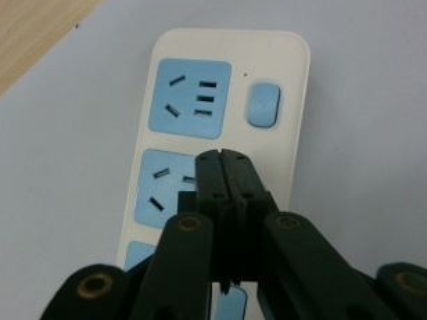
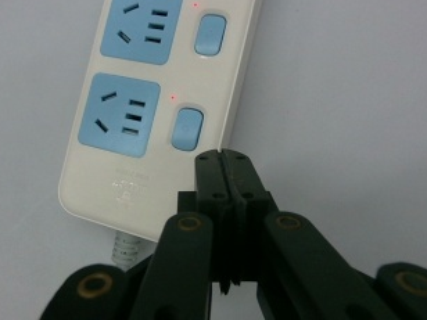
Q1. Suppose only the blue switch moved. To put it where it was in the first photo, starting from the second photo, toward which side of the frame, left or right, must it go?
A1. right

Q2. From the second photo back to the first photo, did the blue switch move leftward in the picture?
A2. no

